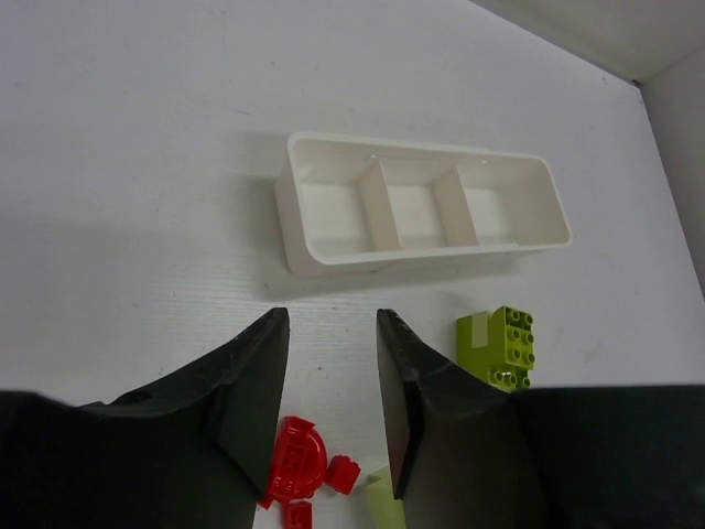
What left-right shift would put the TCP in line with the green brick in cm? A rough figure will do. Return JSON. Positive means left.
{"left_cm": -12}

How much approach distance remains between the fingertips and the green brick in cm? A rough figure will do. Return JSON.
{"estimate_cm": 9}

